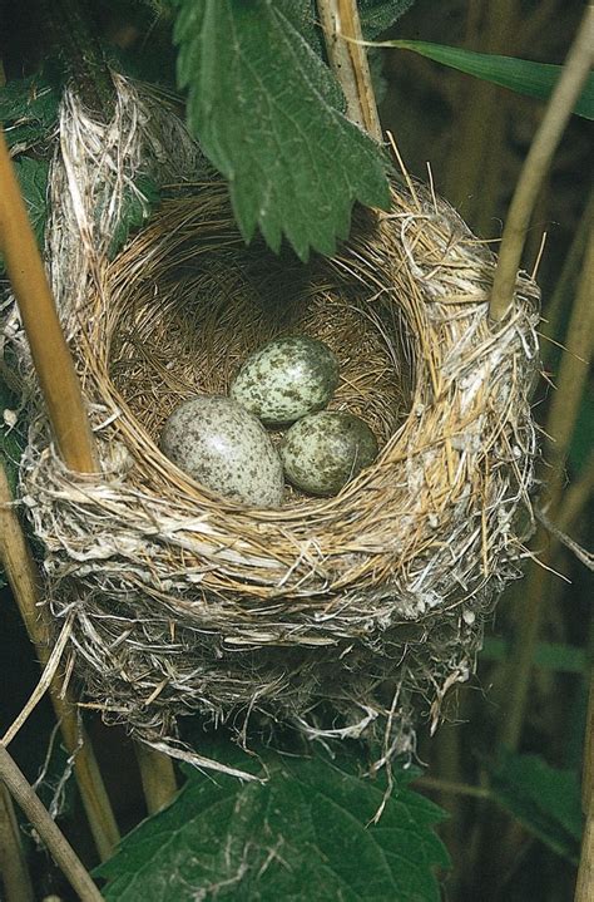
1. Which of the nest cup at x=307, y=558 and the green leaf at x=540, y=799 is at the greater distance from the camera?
the green leaf
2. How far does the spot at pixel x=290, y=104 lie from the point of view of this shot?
21.8cm
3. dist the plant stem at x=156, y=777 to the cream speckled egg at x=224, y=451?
5.8cm
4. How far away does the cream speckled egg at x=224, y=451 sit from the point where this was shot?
28.4cm
